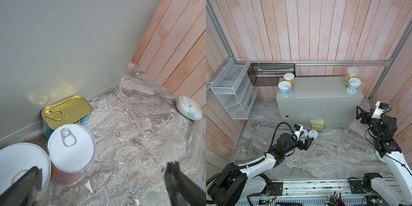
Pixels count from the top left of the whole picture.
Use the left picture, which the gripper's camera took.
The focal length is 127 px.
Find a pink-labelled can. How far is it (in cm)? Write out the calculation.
Position in the image: (71, 149)
Opposite edges: (48, 157), (95, 152)
Apparent size = √((95 − 48)² + (157 − 152)²) = 47 px
True size ≈ 7.0 cm
Depth = focal length × true size ÷ apparent size = 127 × 7.0 ÷ 47 = 18.9 cm
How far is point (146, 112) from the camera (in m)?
0.425
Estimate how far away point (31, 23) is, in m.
0.135
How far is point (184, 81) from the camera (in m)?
0.623
